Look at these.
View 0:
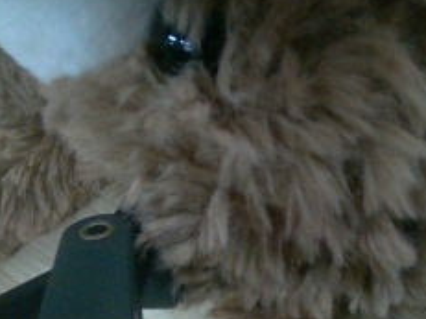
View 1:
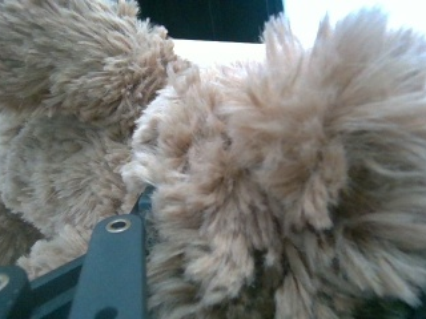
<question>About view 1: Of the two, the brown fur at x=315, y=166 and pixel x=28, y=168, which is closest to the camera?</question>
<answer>brown fur at x=315, y=166</answer>
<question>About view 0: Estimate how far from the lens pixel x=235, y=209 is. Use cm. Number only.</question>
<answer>7</answer>
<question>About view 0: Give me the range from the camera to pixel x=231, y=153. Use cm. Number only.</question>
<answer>7</answer>
